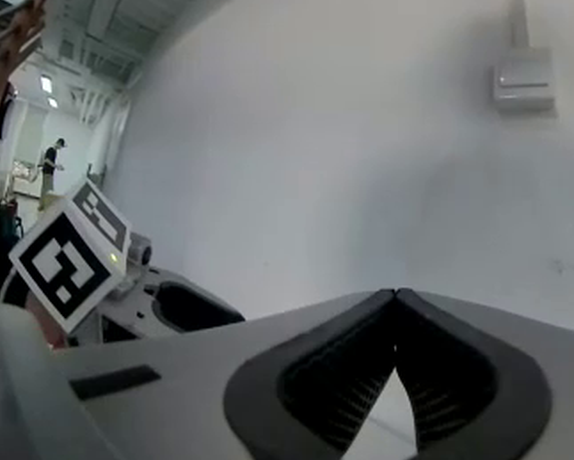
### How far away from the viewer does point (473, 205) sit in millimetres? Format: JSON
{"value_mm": 332}

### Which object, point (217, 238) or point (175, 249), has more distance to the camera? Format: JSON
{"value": "point (175, 249)"}

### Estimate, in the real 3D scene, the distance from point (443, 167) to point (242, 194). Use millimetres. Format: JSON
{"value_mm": 608}

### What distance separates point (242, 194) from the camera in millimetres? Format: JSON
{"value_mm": 846}

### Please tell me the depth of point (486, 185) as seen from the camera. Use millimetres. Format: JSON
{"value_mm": 315}

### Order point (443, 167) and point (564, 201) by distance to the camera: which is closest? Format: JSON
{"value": "point (564, 201)"}

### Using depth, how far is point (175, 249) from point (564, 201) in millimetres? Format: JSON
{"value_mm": 1365}

